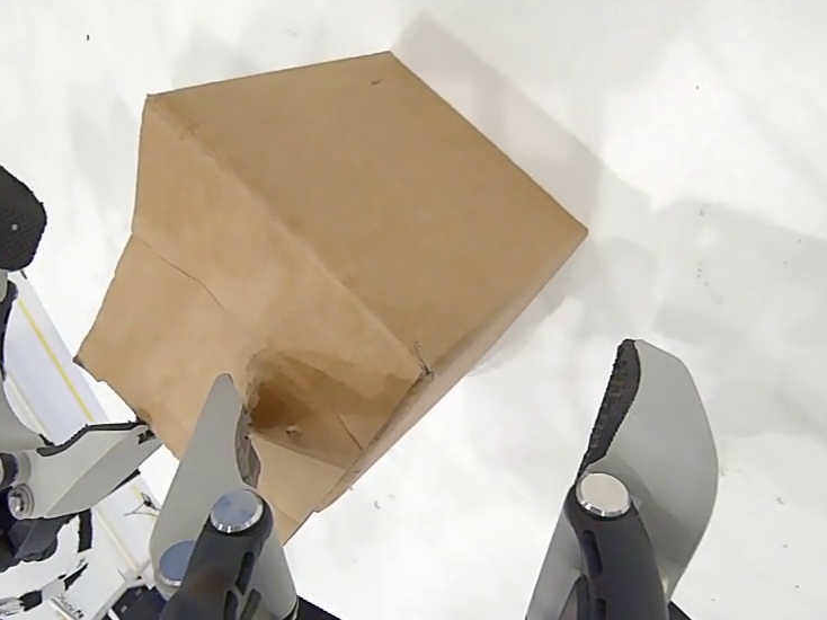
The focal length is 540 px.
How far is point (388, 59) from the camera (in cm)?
15.2
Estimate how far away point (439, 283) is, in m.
0.112
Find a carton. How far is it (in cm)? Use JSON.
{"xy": [344, 220], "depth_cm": 11.0}
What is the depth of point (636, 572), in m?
0.070
